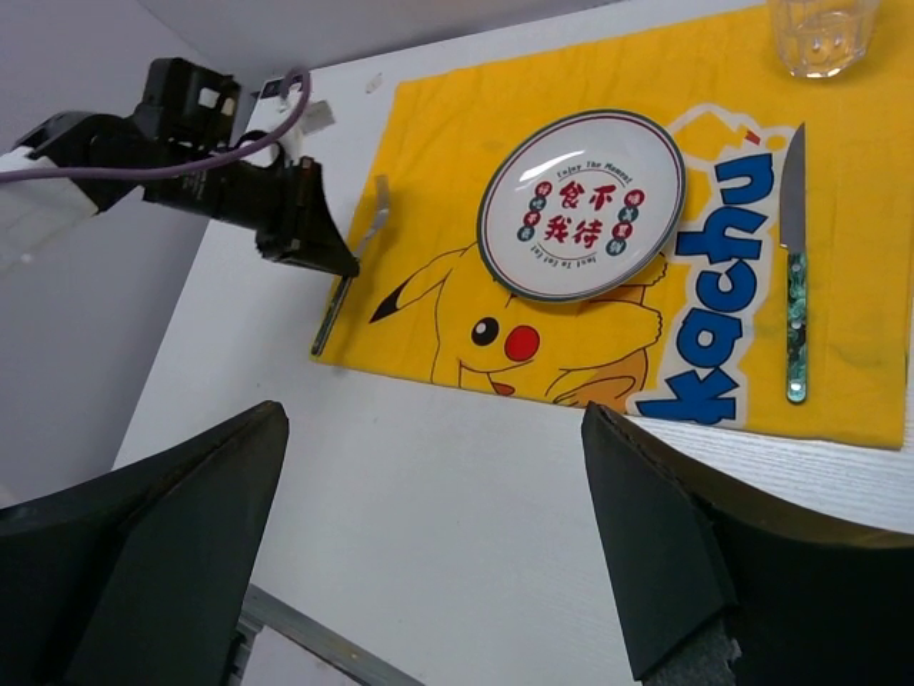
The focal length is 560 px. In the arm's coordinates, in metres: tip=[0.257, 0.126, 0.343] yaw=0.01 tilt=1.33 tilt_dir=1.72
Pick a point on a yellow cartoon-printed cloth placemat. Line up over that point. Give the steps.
Yellow cartoon-printed cloth placemat: pixel (683, 343)
Where the gripper would land: (673, 527)
Offset right in the image ≈ 0.028 m
Offset up in the image ≈ 0.139 m
Image right, in the arm's axes = (cos(yaw), sin(yaw)) = (cos(0.01), sin(0.01)) = (1.000, 0.010)
Image up, in the arm's axes = (-sin(yaw), cos(yaw)) = (-0.010, 1.000)
Move = offset right · image right + offset up · image up = 0.028 · (1.000, 0.010) + 0.139 · (-0.010, 1.000) = (0.027, 0.139) m
Goal = tip + move = (0.257, 0.126) + (0.027, 0.139) = (0.284, 0.265) m
Distance to move = √(0.027² + 0.139²) = 0.142 m
Lined up before the move (within 0.02 m)? 0.142 ≥ 0.02, so no
